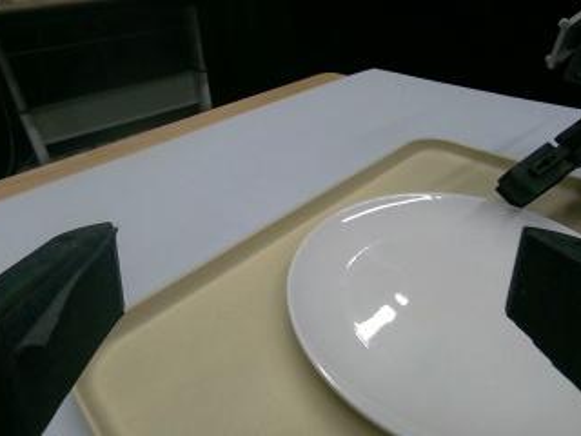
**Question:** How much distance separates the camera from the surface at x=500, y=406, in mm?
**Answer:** 190 millimeters

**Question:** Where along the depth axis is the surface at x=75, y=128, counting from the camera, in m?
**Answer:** 1.594 meters

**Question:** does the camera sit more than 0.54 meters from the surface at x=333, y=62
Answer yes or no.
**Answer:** Yes

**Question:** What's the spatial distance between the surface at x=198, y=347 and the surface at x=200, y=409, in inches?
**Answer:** 1.5 inches

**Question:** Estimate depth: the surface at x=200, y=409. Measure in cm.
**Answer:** 19.3 centimeters

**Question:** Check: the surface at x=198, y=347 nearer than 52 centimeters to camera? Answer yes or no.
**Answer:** Yes

